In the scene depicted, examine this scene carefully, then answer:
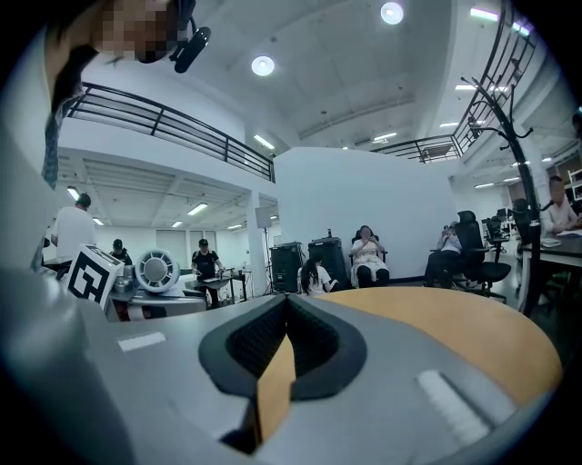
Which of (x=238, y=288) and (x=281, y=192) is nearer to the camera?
(x=238, y=288)

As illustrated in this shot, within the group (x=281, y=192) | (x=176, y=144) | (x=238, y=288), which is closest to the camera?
(x=176, y=144)

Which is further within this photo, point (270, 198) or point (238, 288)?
point (270, 198)

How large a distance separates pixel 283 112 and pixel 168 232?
5975 millimetres

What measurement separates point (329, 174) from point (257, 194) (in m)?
1.48

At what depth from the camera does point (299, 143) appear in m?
4.65

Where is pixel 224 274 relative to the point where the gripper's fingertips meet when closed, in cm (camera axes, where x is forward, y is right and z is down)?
(193.1, -108.0, 68.4)

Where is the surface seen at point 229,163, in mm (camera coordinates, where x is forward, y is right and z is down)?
(2358, -1182, -1266)

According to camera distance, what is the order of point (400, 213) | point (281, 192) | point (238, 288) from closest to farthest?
point (400, 213)
point (238, 288)
point (281, 192)

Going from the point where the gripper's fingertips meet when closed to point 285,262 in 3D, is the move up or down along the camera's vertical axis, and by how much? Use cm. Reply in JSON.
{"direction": "down", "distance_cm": 50.4}

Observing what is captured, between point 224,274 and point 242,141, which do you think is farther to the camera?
point 242,141

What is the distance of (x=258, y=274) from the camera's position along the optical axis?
7.747 ft

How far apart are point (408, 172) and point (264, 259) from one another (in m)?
3.04

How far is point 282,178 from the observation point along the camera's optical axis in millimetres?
3060

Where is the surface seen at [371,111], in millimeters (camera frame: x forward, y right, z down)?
(3194, 2526, -3739)

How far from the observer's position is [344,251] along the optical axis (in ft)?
7.67

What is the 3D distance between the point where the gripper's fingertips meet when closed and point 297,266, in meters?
2.30

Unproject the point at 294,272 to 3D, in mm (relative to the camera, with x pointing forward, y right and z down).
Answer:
(2223, 43, 726)

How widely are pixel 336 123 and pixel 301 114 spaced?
1.20 meters

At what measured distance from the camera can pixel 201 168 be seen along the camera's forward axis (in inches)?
70.97

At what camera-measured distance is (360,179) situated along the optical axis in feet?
7.40

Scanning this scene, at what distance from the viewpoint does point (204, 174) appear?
184.0 centimetres

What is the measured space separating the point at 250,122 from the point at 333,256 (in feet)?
12.46

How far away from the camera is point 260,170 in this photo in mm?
3078

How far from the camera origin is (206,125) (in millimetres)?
1965

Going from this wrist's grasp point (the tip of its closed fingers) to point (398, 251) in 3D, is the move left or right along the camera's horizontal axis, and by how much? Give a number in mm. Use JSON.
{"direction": "right", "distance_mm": 1752}

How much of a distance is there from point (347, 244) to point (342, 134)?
4402 millimetres
